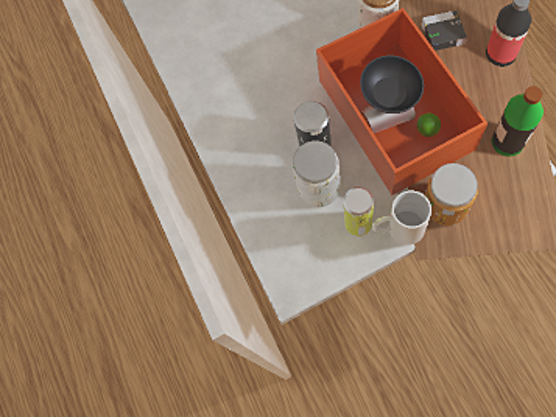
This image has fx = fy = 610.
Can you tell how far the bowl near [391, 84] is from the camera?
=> 1.162 m
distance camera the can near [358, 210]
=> 1.034 m
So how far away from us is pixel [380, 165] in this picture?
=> 1.137 m
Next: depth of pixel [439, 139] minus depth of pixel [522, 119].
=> 0.165 m
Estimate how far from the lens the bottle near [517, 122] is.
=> 1.040 m
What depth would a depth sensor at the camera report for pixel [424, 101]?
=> 1.228 m
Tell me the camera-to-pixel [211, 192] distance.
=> 2.092 m
